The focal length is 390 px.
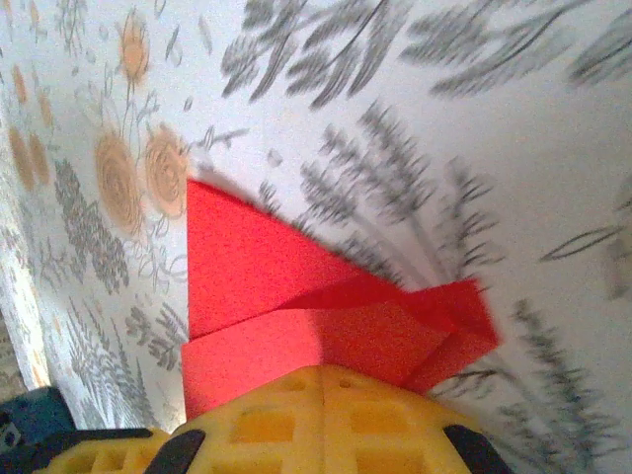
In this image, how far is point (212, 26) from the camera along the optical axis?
9.0cm

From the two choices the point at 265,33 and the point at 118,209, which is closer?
the point at 265,33

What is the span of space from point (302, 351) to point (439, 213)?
50mm

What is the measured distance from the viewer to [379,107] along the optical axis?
2.62 inches

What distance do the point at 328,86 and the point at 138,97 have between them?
0.079 metres

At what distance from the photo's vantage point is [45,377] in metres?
0.404

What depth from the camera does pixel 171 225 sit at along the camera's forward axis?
12.9cm

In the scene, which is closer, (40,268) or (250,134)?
(250,134)

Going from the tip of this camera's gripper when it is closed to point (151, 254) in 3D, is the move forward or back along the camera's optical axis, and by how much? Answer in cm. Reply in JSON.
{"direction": "forward", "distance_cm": 5.2}

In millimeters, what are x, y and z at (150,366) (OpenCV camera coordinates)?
(-78, 60, 178)

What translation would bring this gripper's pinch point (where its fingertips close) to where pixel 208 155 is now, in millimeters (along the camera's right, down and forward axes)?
(-31, -58, 11)

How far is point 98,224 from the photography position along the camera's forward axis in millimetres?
177

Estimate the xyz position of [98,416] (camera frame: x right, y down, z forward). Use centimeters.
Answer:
(-16.2, 13.2, 28.0)

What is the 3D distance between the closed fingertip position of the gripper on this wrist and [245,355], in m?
0.028

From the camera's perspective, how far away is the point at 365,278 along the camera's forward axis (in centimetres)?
7.7

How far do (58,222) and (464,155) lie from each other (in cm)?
23.8

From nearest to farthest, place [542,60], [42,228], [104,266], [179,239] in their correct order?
[542,60] → [179,239] → [104,266] → [42,228]

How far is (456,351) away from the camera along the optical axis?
0.222 feet

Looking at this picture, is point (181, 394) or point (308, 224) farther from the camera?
point (181, 394)

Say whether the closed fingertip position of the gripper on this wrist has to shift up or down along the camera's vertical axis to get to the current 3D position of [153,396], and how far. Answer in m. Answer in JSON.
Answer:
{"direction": "down", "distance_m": 0.042}

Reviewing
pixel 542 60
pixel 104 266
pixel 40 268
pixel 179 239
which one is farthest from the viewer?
pixel 40 268

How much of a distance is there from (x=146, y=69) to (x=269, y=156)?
0.057 m

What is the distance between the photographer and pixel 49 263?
26.3 centimetres

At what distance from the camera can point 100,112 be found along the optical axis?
14.4cm

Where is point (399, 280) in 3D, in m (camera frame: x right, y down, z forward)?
(0.015, 0.008, 0.073)

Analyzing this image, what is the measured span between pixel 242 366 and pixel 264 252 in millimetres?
40

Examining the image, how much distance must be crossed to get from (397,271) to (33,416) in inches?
16.43
